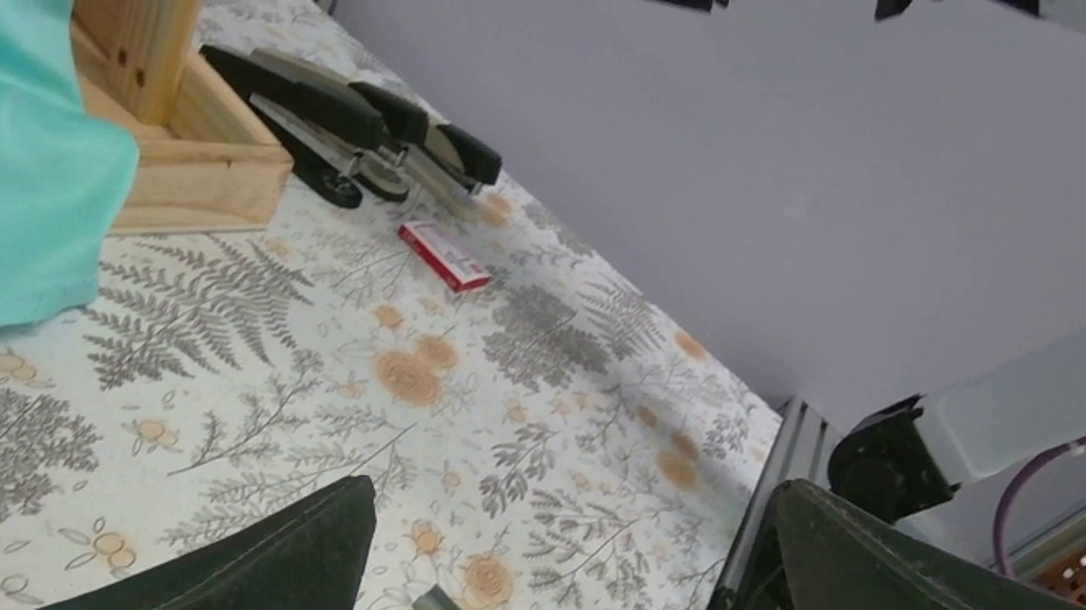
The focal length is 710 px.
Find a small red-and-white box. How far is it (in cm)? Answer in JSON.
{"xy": [451, 262], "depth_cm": 54.6}
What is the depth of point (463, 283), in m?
0.535
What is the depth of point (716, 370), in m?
0.729
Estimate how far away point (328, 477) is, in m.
0.349
